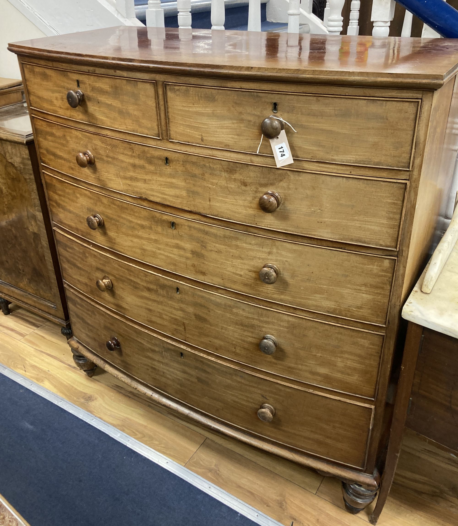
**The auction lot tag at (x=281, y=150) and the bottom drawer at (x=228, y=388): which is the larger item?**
the bottom drawer

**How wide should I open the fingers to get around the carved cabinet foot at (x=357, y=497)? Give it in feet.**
0.3 ft

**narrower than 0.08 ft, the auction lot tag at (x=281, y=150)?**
no

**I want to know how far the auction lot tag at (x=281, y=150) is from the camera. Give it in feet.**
5.3 ft

